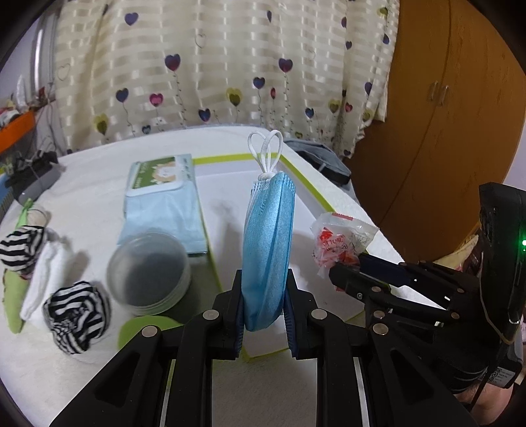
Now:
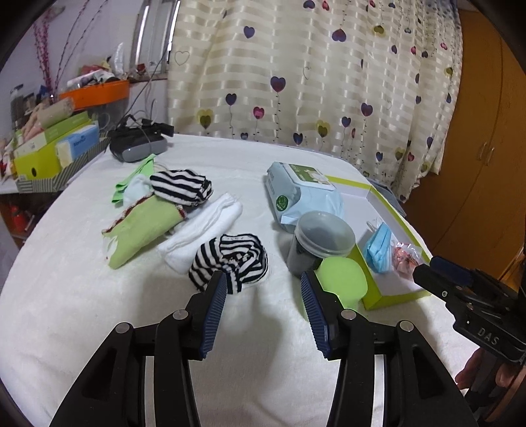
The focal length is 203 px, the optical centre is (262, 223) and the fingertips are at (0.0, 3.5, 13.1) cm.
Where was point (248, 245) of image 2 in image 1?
[81, 296]
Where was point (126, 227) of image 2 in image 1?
[5, 296]
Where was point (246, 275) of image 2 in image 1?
[86, 332]
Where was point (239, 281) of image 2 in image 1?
[80, 340]
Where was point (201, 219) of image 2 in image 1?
[35, 278]
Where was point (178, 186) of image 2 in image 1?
[10, 254]
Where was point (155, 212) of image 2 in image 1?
[11, 280]
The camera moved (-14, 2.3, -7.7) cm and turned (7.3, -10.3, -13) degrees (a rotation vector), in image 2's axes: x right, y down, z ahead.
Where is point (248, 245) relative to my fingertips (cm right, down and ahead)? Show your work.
Same point in image 1: (81, 296)
Lens distortion: too large to triangulate
Estimated depth ≈ 21.7 cm
Right of the camera = (x - centre x) · depth / focal length = (248 - 262) · 21.7 / 203 = -1.5 cm
Down from the camera = (y - centre y) · depth / focal length = (245 - 223) · 21.7 / 203 = 2.4 cm
From the fingertips = (right, down, depth) - fingertips = (-1.5, 2.4, 21.7) - (0.0, 3.5, 13.1) = (-1.5, -1.1, 8.6) cm
Between the fingers? no
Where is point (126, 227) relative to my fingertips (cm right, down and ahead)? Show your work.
Same point in image 1: (5, 296)
Lens distortion: too large to triangulate
Estimated depth ≈ 18.3 cm
Right of the camera ≈ -14.6 cm
Down from the camera ≈ 0.5 cm
From the fingertips = (right, down, depth) - fingertips = (-14.6, 0.5, 18.3) - (0.0, 3.5, 13.1) = (-14.6, -3.0, 5.2) cm
Between the fingers? no
